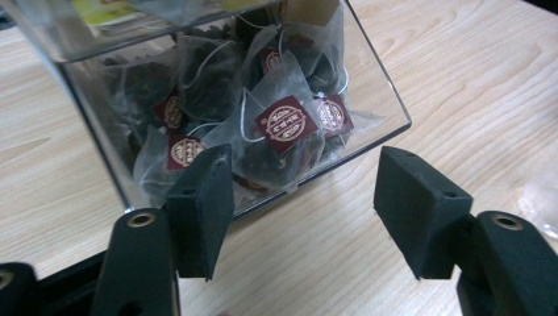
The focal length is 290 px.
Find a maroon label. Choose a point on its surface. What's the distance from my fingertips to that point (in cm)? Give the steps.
Where the fingertips would meet: pixel (303, 177), depth ≈ 11.4 cm
Maroon label: pixel (286, 123), depth ≈ 11.8 cm
Forward = object depth − fingertip depth = 11.8 − 11.4 = 0.4 cm
Right of the fingertips ≈ -0.7 cm
Down from the fingertips ≈ -2.2 cm
Straight-line distance = √(forward² + right² + down²) = √(0.4² + (-0.7)² + (-2.2)²) = 2.3 cm
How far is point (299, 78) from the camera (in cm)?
12.8
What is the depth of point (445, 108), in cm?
25.6
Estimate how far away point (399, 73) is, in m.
0.285
